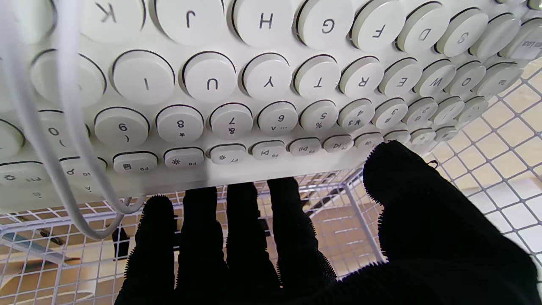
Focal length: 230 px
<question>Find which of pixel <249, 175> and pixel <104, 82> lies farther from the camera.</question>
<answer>Pixel <249, 175>.</answer>
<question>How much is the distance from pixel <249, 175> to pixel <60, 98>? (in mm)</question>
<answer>70 mm.</answer>
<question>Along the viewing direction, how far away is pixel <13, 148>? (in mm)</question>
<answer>68 mm.</answer>
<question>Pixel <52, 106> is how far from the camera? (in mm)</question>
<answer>60 mm.</answer>
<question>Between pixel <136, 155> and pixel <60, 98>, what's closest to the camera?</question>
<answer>Pixel <60, 98>.</answer>
